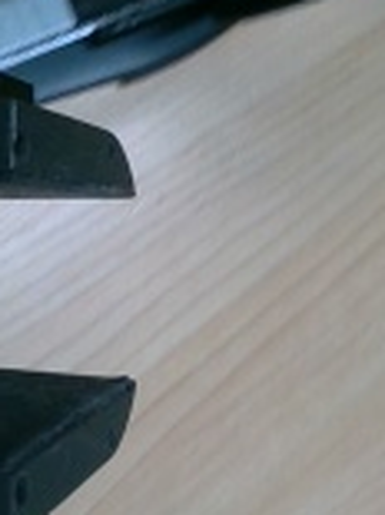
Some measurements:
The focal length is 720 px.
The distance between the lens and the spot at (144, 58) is 205 mm.
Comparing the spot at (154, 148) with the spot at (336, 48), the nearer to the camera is the spot at (154, 148).
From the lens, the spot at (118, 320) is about 223 mm away.
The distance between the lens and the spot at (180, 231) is 237 mm.
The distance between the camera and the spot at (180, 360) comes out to 239 mm.
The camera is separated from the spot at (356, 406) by 293 mm.
